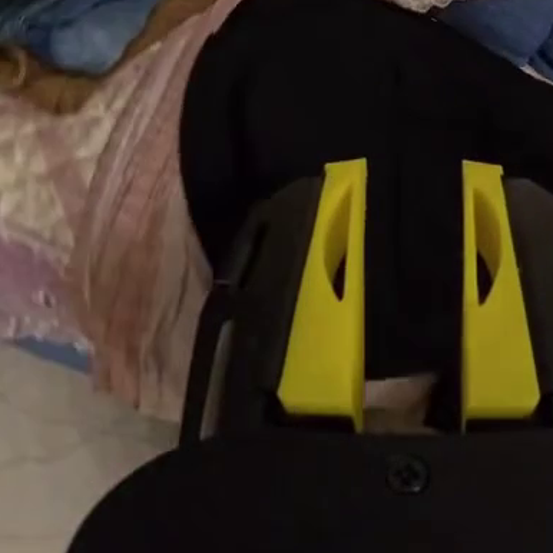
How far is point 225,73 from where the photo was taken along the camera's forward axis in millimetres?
511

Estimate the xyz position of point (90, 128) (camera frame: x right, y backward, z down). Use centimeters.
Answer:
(-22.2, -43.4, -15.1)

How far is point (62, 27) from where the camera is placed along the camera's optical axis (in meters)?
0.369

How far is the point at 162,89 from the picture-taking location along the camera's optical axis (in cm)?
48.1

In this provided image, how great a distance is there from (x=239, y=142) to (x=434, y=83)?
0.405 m

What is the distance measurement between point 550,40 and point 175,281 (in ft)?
4.120

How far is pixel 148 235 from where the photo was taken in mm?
404

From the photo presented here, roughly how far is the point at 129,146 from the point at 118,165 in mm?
27

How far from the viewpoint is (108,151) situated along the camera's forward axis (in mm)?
428

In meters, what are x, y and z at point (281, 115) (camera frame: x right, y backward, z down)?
(0.000, -0.496, -0.204)

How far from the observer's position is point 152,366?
0.434 m

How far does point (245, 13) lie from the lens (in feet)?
1.923

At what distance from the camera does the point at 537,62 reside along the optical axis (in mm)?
949

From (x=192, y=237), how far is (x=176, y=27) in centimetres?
36.4

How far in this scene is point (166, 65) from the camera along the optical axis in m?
0.506

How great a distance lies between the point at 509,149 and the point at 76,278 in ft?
2.273

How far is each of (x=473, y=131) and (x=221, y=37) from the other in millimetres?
453

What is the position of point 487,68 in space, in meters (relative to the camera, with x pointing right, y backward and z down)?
(0.456, -0.719, -0.456)
